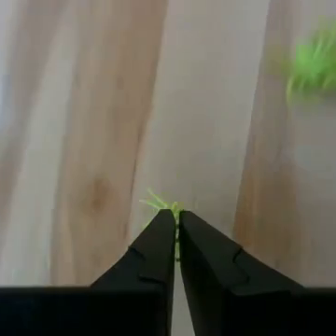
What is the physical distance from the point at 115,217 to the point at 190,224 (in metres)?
0.06

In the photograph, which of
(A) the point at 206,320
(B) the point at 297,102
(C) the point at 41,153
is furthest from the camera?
(C) the point at 41,153

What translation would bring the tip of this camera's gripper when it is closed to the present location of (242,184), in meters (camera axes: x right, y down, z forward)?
(0.027, -0.013, 0.015)

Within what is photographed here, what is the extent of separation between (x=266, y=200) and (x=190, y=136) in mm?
41

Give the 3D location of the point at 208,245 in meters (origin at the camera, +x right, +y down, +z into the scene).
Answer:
(0.010, 0.020, 0.078)

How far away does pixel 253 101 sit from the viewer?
0.411 ft

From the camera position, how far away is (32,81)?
0.500 feet

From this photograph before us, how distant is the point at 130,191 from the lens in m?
0.14

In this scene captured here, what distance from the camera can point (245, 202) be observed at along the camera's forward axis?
0.12 meters

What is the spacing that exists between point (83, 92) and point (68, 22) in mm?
38

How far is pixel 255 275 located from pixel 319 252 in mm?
68

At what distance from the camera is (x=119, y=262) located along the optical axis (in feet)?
0.22

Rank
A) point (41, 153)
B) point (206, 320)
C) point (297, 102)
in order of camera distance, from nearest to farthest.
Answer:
point (206, 320), point (297, 102), point (41, 153)

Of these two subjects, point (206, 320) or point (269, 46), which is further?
point (269, 46)

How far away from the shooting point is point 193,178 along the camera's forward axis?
130 millimetres

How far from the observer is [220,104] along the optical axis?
129 millimetres

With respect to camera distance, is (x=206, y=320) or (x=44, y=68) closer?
(x=206, y=320)

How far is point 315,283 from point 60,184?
0.386 feet

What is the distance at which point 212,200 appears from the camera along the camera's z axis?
12.7cm

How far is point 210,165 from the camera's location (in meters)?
0.13

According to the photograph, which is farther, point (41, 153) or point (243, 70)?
point (41, 153)

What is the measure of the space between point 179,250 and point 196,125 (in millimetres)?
57

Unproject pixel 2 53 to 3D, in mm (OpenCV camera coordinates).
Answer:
(-90, -62, 158)

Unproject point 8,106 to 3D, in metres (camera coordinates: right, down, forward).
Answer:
(-0.085, -0.033, 0.156)

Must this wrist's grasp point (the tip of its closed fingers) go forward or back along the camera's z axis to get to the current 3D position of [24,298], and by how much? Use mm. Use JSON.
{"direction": "back", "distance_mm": 76}

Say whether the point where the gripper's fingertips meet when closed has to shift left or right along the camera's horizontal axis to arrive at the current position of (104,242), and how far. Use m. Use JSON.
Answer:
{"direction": "left", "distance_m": 0.033}

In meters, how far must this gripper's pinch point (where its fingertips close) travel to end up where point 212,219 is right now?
0.02
